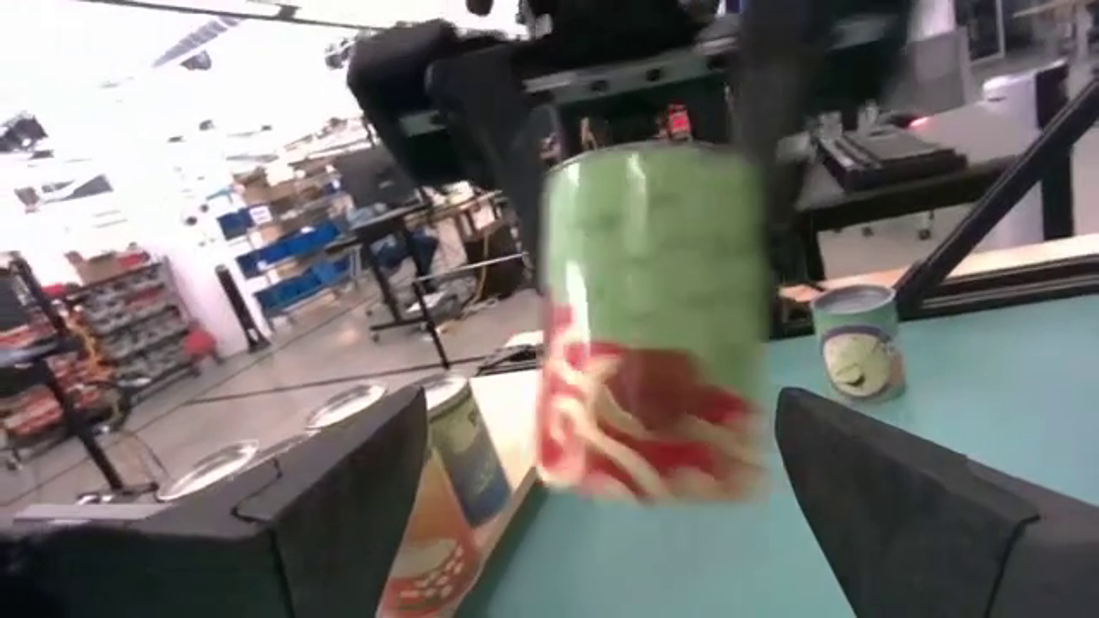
Q1. Okay, and how long is the green can at (x=852, y=308), in inches? Roughly is fine.
A1. around 4 inches

